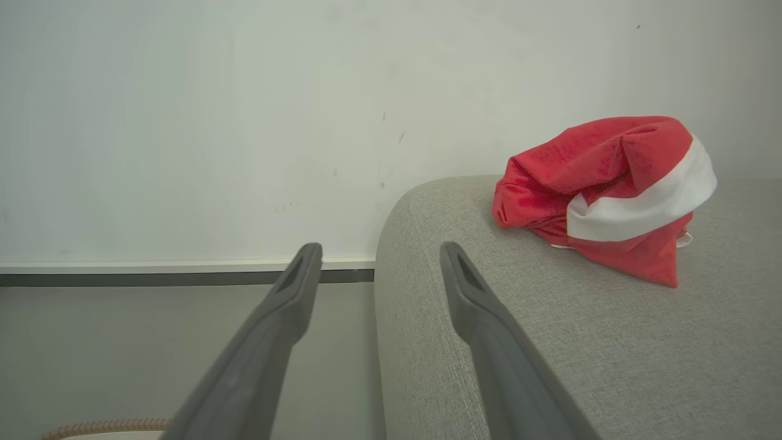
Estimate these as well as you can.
Input: I'm wondering whether the red garment at column 606, row 187 is less wide than 0.2 m. Answer yes or no.
Output: Yes
Input: The grey seat at column 661, row 353 and the red garment at column 606, row 187: distance? I need it in metres.
Output: 0.119 m
